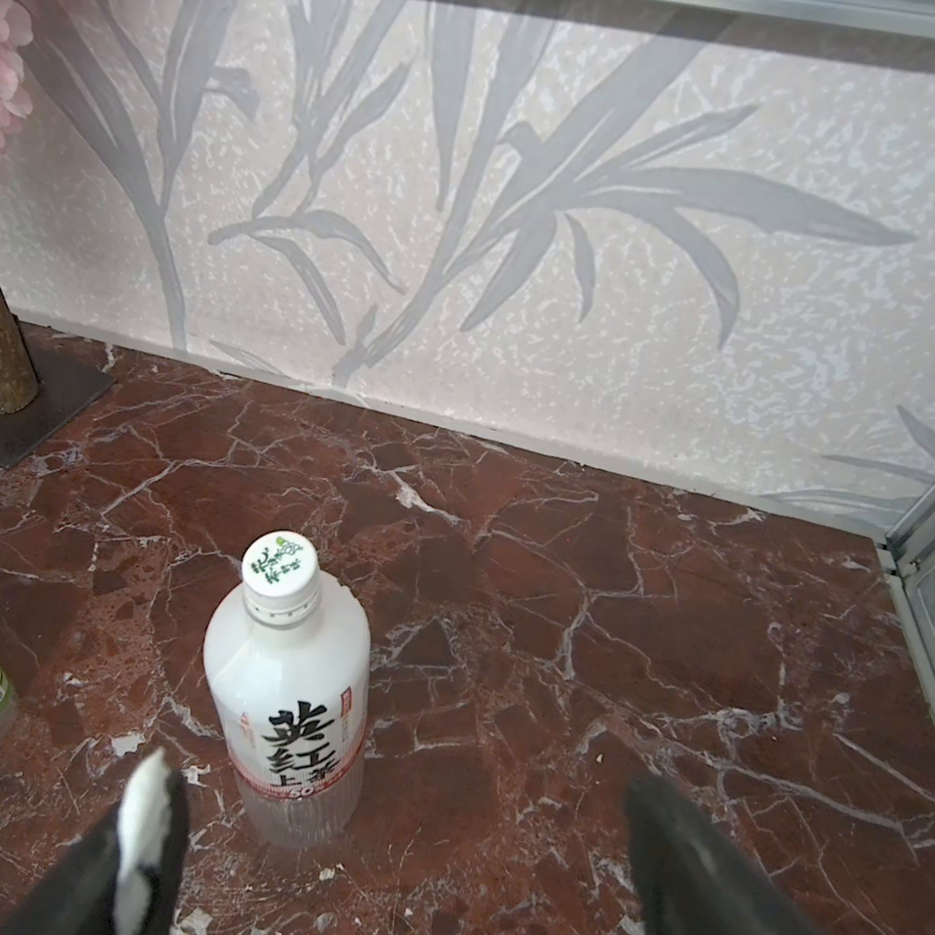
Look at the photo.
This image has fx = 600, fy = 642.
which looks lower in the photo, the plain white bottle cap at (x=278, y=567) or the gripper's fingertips The gripper's fingertips are lower in the photo.
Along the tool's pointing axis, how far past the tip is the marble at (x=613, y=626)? About 32.5 centimetres along the axis.
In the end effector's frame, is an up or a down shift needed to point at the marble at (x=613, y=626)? It's down.
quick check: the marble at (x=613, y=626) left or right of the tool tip Right for the marble at (x=613, y=626).
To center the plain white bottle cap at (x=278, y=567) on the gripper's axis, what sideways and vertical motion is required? It's 4.9 centimetres left and 5.5 centimetres down.
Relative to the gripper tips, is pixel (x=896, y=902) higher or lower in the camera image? In the camera image, pixel (x=896, y=902) appears lower than the gripper tips.
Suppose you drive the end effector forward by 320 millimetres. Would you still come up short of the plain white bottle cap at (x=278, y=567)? No
